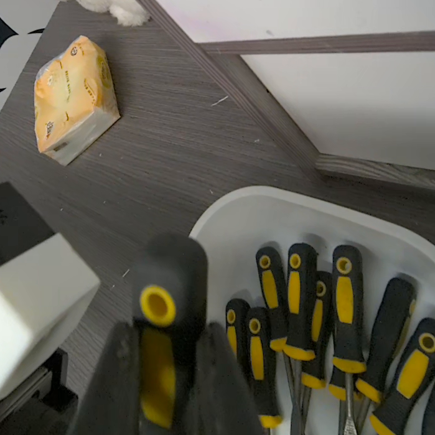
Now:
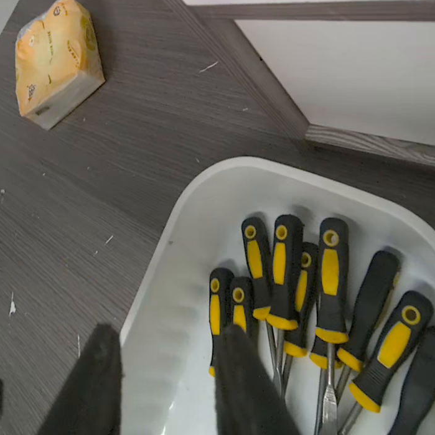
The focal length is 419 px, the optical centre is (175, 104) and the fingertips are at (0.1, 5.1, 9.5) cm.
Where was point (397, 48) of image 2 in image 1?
[391, 77]
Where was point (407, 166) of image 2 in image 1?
[417, 192]
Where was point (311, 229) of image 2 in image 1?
[324, 258]
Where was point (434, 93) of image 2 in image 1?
[431, 119]
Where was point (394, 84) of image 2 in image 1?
[393, 111]
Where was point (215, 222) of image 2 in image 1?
[229, 252]
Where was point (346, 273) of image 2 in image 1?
[361, 301]
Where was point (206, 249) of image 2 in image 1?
[222, 281]
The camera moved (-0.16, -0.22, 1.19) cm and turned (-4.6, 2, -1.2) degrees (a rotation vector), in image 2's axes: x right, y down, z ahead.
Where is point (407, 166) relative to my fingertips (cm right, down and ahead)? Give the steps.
Same point in image 1: (417, 192)
Lens distortion: small, but non-square pixels can throw off triangulation
Depth by eye ≈ 25.5 cm
Right of the camera ≈ 14.2 cm
Down from the camera ≈ 3.5 cm
Offset = (right, down, depth) − fingertips = (14.2, 3.5, 25.5) − (0.1, 5.1, 9.5) = (14.1, -1.6, 16.0) cm
Between the fingers? no
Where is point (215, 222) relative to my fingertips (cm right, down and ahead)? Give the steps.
Same point in image 1: (229, 252)
Lens distortion: small
With the camera's turn undone = (229, 252) rotated by (4.6, -2, 1.2) degrees = (210, 216)
Parallax in y = 216 − 222 = -6 px, too small to triangulate
Depth by eye ≈ 28.5 cm
Right of the camera ≈ 2.7 cm
Down from the camera ≈ 7.5 cm
Offset = (right, down, depth) − fingertips = (2.7, 7.5, 28.5) − (0.1, 5.1, 9.5) = (2.6, 2.4, 19.0) cm
Between the fingers? no
